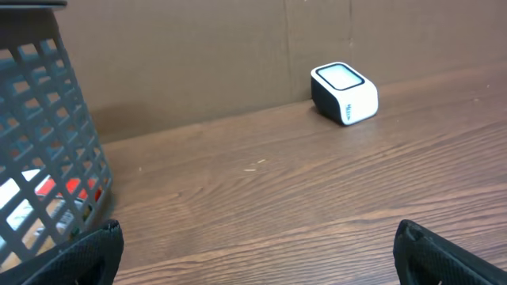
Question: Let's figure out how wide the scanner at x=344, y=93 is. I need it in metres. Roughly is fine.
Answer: About 0.12m.

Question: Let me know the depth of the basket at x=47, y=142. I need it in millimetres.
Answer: About 261mm.

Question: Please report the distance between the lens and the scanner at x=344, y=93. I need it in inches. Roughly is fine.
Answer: About 19in.

